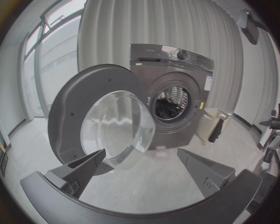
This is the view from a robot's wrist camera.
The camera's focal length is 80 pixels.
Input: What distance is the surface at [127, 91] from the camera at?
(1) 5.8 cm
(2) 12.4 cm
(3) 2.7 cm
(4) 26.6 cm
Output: (4)
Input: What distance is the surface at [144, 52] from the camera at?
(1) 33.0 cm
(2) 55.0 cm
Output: (1)
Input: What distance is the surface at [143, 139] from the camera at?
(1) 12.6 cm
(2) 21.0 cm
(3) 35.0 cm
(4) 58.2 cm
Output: (3)
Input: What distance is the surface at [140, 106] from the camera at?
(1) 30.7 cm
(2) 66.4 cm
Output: (1)
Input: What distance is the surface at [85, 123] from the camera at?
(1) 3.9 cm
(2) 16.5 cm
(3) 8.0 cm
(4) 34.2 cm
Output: (2)
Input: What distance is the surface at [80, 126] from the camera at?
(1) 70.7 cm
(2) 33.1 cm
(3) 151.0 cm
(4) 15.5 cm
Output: (4)
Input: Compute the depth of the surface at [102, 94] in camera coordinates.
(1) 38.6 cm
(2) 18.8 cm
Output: (2)
